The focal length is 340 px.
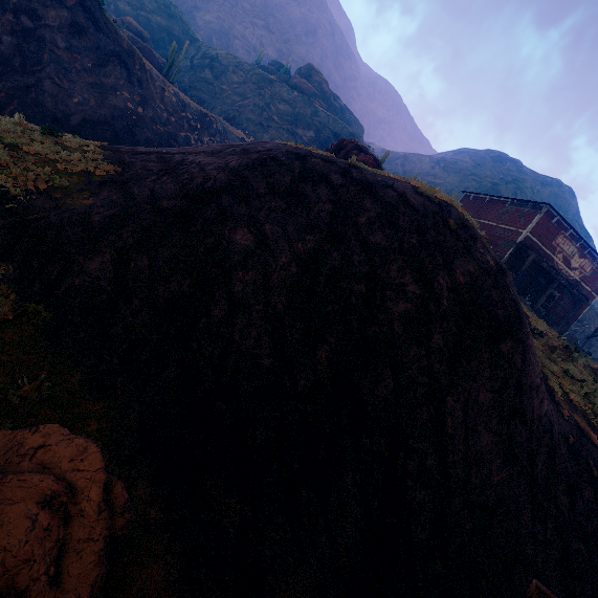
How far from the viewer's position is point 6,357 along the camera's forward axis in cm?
611

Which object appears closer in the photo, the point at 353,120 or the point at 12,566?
the point at 12,566

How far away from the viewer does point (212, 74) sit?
48713 mm

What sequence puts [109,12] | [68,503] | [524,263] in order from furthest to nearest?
[109,12]
[524,263]
[68,503]

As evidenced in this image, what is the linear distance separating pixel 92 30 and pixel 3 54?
7.61 m

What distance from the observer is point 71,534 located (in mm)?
3177

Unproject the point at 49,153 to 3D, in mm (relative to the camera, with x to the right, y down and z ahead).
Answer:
(-7974, -4693, 10387)

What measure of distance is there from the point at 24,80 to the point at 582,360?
3329 cm

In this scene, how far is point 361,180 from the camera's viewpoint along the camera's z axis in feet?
38.3

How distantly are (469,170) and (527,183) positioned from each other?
10.4 metres

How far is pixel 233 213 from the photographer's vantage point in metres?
10.3

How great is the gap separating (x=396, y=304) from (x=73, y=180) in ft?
33.4

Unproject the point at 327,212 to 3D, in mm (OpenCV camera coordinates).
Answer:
(913, -2840, 10695)

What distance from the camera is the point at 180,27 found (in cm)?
5519

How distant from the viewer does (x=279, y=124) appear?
151 ft

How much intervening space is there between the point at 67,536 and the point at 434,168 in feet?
242

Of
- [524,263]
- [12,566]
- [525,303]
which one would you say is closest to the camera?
[12,566]

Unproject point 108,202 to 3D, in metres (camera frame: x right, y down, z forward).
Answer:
(-5.50, -2.82, 9.47)

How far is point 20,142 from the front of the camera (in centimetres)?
1007

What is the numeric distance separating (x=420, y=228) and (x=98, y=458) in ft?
31.2

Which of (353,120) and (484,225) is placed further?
(353,120)

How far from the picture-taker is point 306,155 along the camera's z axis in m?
13.6

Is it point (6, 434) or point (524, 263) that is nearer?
point (6, 434)
